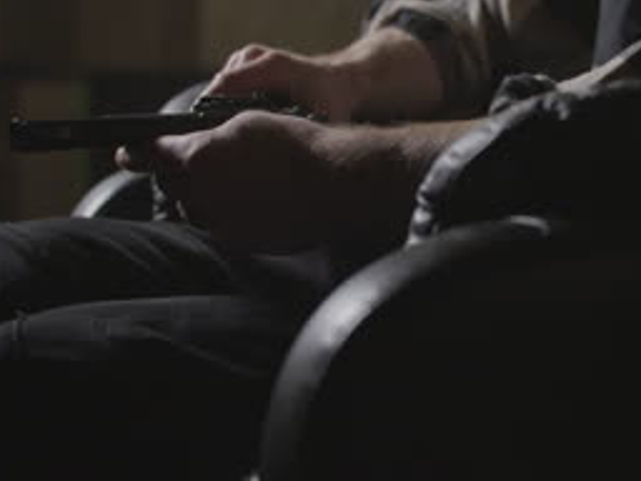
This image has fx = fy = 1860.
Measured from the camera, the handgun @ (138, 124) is 159 cm away.
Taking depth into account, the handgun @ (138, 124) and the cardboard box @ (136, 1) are 313 cm apart.
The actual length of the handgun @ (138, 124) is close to 26 cm.
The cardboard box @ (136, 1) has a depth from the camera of 466 cm.
